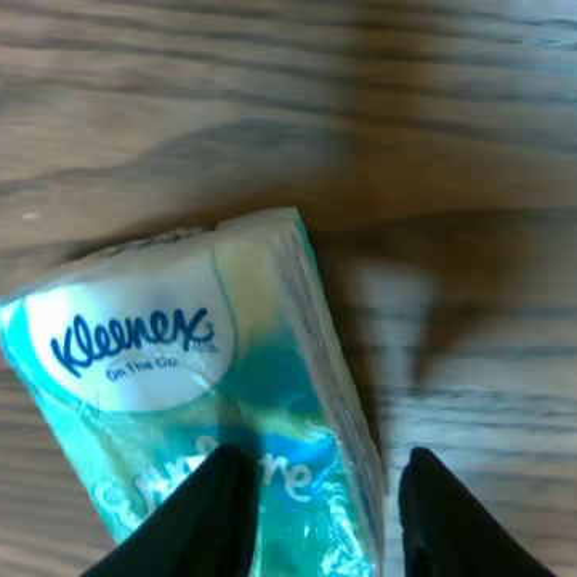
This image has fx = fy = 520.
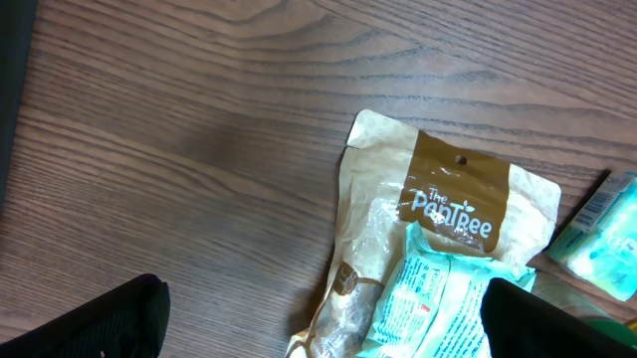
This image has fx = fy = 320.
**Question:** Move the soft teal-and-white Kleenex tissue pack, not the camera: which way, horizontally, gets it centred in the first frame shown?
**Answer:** right

